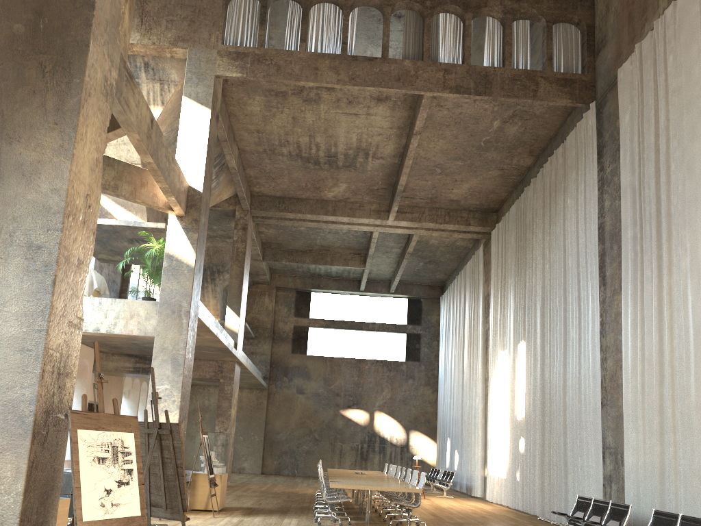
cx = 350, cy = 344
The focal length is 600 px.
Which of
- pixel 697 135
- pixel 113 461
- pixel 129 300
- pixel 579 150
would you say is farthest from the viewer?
pixel 579 150

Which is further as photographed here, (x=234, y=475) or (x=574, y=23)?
(x=234, y=475)

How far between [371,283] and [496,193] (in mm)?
11036

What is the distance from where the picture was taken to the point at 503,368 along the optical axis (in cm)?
1758

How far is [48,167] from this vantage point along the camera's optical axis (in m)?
4.74

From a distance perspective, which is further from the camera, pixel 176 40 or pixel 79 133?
pixel 176 40

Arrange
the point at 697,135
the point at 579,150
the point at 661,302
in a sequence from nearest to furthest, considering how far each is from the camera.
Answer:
the point at 697,135 < the point at 661,302 < the point at 579,150

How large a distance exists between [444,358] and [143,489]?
73.1 feet

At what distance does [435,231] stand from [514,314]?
5.09 metres

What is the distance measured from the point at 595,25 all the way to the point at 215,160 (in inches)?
393

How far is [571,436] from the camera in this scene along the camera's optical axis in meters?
12.4

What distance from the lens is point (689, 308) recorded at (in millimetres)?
8615

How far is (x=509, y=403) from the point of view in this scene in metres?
16.8

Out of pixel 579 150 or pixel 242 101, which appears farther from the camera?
pixel 242 101

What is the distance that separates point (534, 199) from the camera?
1569 cm

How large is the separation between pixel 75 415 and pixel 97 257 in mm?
13405

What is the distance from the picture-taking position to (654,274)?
31.3 feet

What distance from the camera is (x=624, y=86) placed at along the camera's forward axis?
11.0m

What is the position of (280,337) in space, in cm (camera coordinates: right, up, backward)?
(-333, 34, -2852)

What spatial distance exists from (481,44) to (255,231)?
975cm

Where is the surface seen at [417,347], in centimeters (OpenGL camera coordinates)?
(322, -15, -2873)

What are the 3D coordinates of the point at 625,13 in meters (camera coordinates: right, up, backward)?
(5.29, 6.37, -11.58)

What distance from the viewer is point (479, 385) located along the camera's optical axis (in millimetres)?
20105
